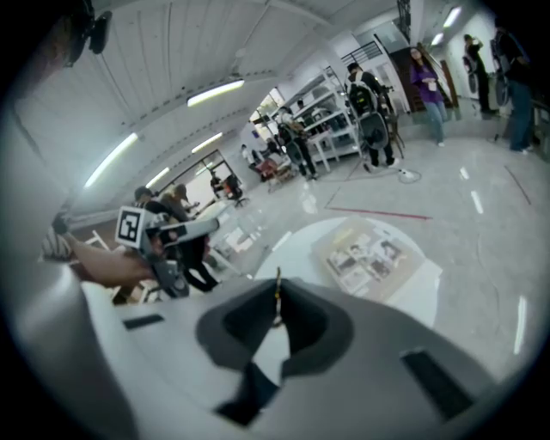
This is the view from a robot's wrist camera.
Operator: What's the additional depth of the spot at pixel (347,168) compared with the spot at pixel (208,223), in metres?
Robot: 2.02 metres farther.
Operator: Of the spot at pixel (357,152) and the spot at pixel (345,181), which is a longer way from the camera?
Robot: The spot at pixel (357,152) lies farther out.
Operator: For the spot at pixel (275,197) and the spot at pixel (253,251), which is farther from the camera?
Robot: the spot at pixel (275,197)
Operator: Say the depth of the spot at pixel (284,110). Report lengths in metres.
Robot: It's 2.07 metres away.
